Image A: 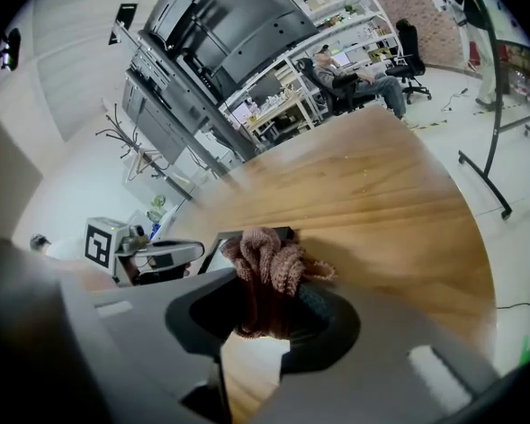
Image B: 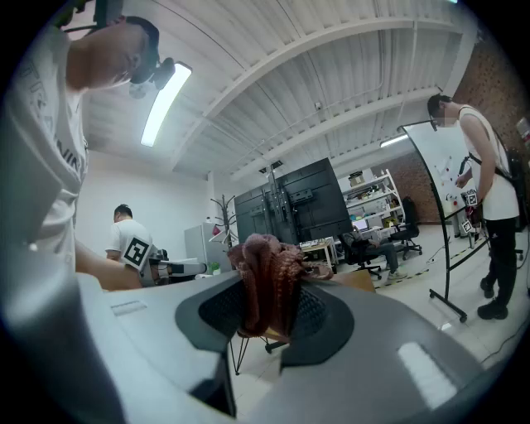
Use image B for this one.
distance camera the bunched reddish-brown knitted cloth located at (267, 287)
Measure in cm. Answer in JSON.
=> {"answer_cm": 8.8}
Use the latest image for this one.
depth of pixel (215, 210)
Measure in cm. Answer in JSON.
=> {"answer_cm": 250.0}
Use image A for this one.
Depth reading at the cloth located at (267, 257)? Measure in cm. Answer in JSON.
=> {"answer_cm": 9.9}
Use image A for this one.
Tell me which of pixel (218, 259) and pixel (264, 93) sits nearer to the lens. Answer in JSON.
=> {"answer": "pixel (218, 259)"}
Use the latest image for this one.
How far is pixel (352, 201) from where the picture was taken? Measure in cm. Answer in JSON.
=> {"answer_cm": 295.2}
